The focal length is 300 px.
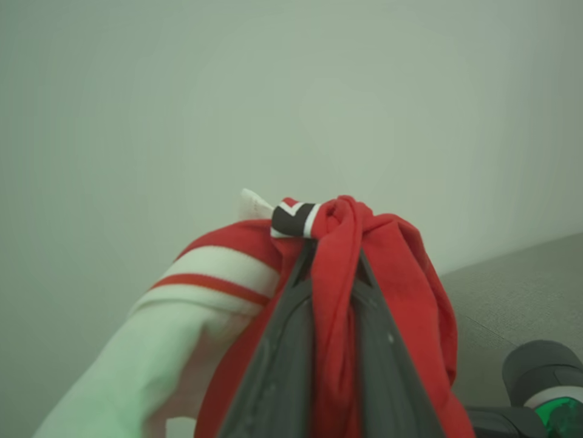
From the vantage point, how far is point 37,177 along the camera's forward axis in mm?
441

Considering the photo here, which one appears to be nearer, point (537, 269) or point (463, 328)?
point (463, 328)

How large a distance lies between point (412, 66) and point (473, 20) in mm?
185

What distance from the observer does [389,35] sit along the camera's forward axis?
0.536 metres

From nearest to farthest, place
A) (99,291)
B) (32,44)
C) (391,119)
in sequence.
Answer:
(32,44)
(99,291)
(391,119)

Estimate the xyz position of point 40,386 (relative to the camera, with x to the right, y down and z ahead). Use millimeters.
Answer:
(-409, 272, 493)

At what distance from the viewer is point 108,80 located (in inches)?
17.25

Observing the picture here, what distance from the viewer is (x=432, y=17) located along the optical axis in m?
0.548

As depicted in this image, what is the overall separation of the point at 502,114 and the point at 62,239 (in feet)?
3.014

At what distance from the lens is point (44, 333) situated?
481 millimetres

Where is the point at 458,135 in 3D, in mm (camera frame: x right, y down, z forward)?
(382, -192, 633)

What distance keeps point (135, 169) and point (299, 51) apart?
323 millimetres

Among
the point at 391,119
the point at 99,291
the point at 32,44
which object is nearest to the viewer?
the point at 32,44

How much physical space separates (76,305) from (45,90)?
314mm

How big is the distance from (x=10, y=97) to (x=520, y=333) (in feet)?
2.701

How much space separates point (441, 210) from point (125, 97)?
2.139 feet

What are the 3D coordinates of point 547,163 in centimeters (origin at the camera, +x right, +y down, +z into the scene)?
(72.6, -16.2, 73.7)

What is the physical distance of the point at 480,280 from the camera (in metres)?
0.586

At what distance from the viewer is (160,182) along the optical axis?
48.9 cm

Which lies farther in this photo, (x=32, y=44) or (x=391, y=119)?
(x=391, y=119)

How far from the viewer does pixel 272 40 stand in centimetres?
48.4

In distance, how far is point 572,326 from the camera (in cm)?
40.2

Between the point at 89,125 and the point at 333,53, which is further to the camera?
the point at 333,53
